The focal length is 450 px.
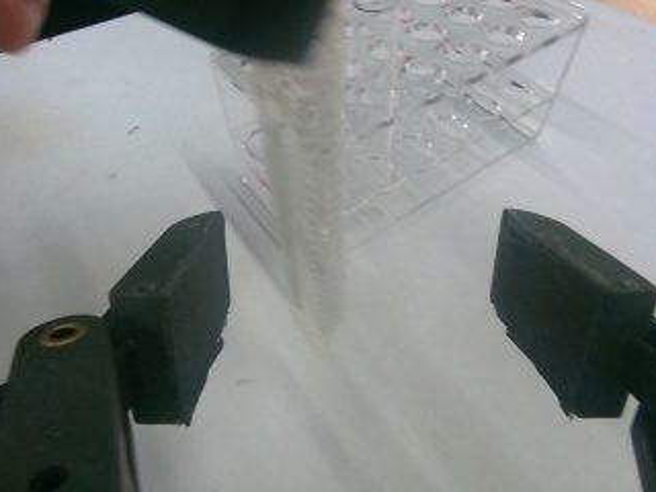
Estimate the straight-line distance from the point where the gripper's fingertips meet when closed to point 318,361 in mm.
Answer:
80

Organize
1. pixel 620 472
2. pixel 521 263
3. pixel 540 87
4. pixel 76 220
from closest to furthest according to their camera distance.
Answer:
pixel 521 263 < pixel 620 472 < pixel 76 220 < pixel 540 87

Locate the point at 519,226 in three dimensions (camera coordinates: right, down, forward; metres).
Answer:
(0.039, -0.004, 0.091)

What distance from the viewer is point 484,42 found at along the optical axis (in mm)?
196

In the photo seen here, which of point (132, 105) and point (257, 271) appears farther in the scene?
point (132, 105)

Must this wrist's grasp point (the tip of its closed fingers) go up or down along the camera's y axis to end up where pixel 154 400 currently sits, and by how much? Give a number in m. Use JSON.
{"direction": "down", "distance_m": 0.018}

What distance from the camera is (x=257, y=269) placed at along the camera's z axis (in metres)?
0.209

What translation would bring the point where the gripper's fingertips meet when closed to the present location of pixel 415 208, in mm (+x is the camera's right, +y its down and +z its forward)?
(35, -26, 116)

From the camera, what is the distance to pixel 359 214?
225mm

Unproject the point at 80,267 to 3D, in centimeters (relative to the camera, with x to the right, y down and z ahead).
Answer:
(-11.8, 1.0, 21.2)

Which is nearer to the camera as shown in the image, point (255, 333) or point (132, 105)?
point (255, 333)

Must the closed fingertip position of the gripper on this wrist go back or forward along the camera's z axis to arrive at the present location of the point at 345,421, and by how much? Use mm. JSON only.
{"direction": "forward", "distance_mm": 54}

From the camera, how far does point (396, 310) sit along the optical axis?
19.4 centimetres

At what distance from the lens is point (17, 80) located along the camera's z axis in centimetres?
31.0

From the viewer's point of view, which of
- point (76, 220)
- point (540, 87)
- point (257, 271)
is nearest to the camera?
point (257, 271)

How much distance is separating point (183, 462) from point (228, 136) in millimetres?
181

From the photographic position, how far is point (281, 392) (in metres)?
0.173

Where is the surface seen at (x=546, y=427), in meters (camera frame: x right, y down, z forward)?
(0.080, 0.066, 0.162)

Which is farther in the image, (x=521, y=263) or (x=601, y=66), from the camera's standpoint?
(x=601, y=66)

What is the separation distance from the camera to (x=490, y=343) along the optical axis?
7.21 inches

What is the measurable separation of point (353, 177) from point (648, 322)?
12.8cm

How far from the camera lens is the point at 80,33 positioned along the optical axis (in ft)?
1.148

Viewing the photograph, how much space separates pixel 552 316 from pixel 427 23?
17.2 cm

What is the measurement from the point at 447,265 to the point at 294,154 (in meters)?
0.090

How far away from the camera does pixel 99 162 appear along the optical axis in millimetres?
257

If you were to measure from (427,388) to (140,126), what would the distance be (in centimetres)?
22.8

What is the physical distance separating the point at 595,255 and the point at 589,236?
15.7cm
